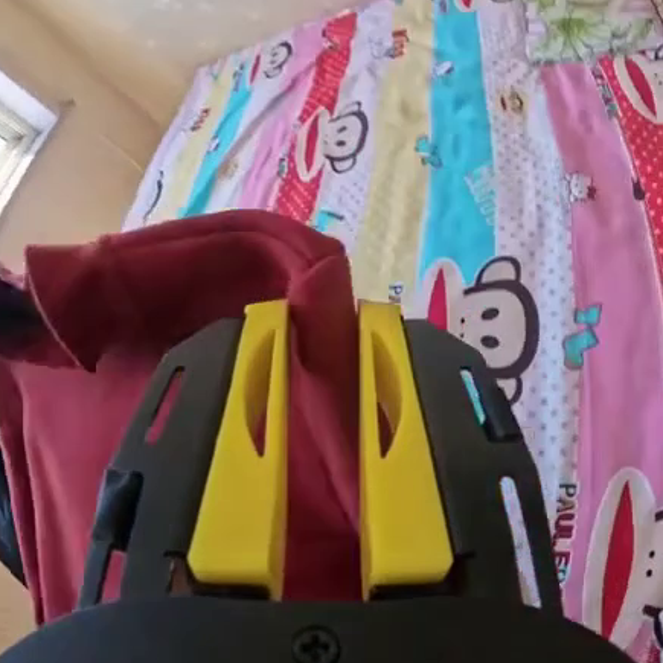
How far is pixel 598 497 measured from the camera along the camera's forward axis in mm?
445

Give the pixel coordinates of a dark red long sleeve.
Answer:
[179,305]

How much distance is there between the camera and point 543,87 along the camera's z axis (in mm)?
708

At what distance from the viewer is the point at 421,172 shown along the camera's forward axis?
769 millimetres

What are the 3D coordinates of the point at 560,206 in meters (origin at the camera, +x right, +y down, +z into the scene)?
(0.363, -0.195, 0.605)

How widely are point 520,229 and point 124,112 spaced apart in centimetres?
187.5

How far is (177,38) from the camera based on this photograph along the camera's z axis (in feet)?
4.567

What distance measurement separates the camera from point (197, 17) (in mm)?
1290

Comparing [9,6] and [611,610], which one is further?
[9,6]

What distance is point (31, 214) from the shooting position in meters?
1.422

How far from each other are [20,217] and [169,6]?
3.288 feet

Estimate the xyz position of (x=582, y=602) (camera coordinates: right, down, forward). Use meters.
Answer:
(0.303, 0.325, 0.403)

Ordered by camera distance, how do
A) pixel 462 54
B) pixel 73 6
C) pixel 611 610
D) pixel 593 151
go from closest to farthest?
pixel 611 610 < pixel 593 151 < pixel 462 54 < pixel 73 6

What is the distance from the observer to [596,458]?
1.520 feet

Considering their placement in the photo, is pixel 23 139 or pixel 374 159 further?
pixel 23 139

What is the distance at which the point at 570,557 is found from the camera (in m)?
0.435

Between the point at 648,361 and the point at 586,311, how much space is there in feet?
0.362

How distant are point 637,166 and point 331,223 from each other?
0.564 meters
